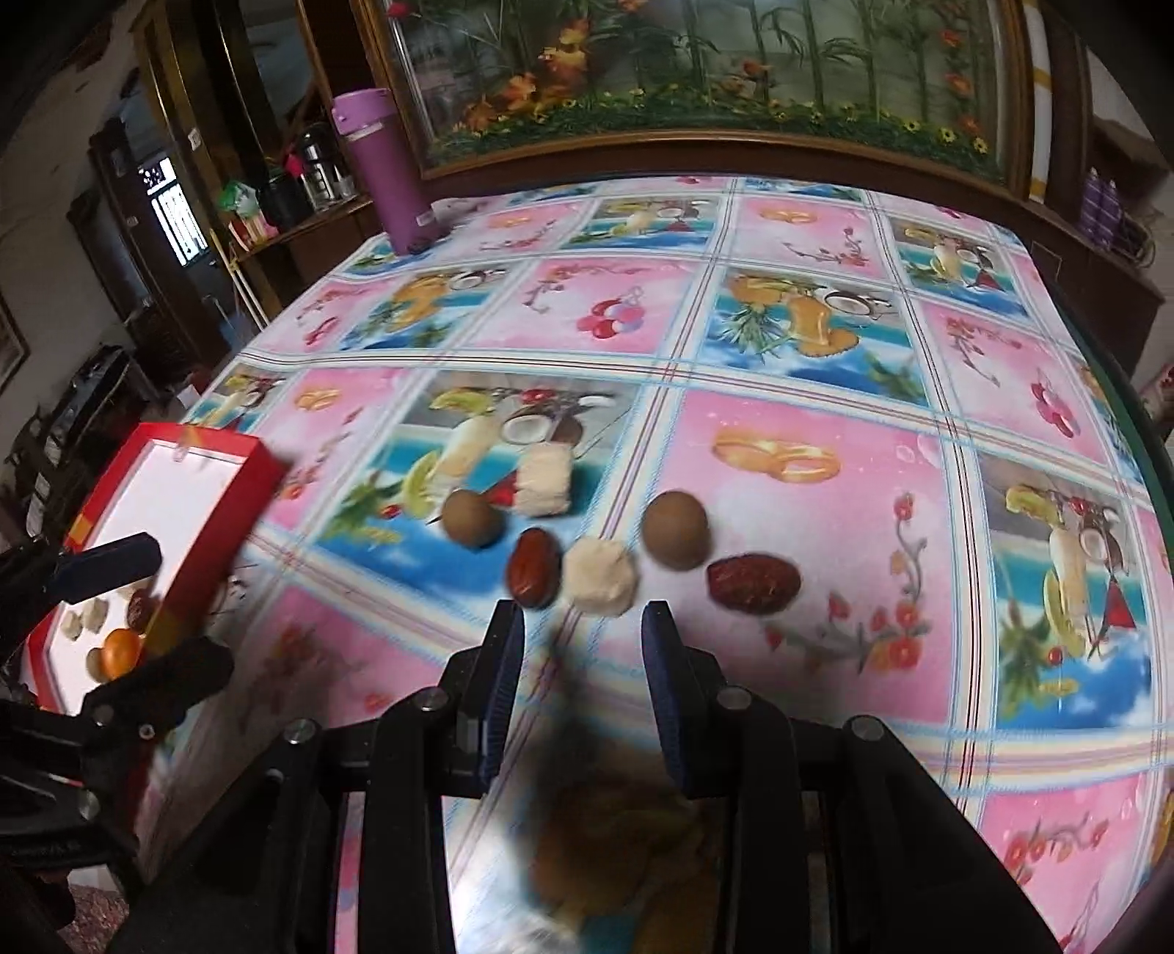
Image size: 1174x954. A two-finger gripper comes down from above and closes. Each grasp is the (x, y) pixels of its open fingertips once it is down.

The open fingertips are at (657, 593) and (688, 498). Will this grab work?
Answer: Yes

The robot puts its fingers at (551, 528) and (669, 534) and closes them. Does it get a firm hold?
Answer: No

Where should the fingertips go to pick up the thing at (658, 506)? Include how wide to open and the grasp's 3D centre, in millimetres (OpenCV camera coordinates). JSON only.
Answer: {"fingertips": [[613, 545], [737, 541]], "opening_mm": 42, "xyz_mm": [32, 16, 150]}

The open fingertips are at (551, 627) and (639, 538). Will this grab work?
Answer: No

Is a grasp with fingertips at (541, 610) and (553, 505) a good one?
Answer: No

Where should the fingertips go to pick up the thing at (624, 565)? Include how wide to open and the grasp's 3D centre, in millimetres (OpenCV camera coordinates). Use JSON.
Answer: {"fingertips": [[588, 664], [609, 511]], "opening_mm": 57, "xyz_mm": [6, 29, 149]}

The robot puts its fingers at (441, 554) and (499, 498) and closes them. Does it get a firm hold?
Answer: Yes

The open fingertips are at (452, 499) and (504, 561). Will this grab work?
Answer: Yes

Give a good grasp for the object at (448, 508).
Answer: [[443, 561], [503, 496]]

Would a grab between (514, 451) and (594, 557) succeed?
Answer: Yes

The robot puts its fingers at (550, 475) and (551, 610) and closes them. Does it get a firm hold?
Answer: No

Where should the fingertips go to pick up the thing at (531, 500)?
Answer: [[520, 538], [583, 456]]

